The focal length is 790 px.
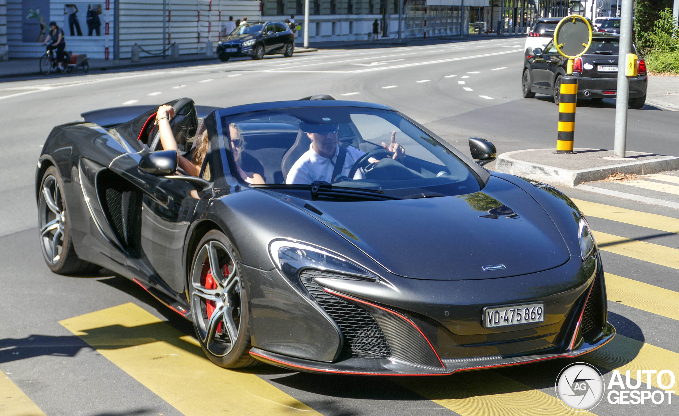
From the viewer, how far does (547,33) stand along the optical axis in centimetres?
2952

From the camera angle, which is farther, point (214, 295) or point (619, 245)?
point (619, 245)

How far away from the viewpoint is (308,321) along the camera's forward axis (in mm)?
3330

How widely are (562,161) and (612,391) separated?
6.48 metres

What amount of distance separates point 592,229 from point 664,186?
8.52 ft

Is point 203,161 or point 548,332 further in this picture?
point 203,161

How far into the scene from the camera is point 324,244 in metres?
3.43

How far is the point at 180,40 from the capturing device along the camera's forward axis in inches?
1751

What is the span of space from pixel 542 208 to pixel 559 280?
2.30 ft

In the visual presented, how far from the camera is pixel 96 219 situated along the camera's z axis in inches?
197

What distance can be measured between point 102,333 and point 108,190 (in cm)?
96

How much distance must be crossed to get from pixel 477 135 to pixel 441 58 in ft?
80.7

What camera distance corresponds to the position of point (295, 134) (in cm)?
455

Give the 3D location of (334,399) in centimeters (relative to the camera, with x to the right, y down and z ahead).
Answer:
(-2, 85, 350)

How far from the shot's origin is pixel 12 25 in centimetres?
3756

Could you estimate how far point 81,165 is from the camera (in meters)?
5.18

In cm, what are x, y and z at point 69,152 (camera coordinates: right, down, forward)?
(-184, -38, 537)

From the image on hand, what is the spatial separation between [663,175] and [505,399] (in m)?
7.21

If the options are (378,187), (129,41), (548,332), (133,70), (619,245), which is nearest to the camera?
(548,332)

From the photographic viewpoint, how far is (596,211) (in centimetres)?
777

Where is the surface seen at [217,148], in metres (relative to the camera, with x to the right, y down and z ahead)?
(-0.67, -0.32, 4.31)

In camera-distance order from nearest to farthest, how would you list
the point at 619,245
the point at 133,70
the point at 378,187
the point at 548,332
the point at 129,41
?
the point at 548,332 → the point at 378,187 → the point at 619,245 → the point at 133,70 → the point at 129,41

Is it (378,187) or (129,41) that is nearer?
(378,187)
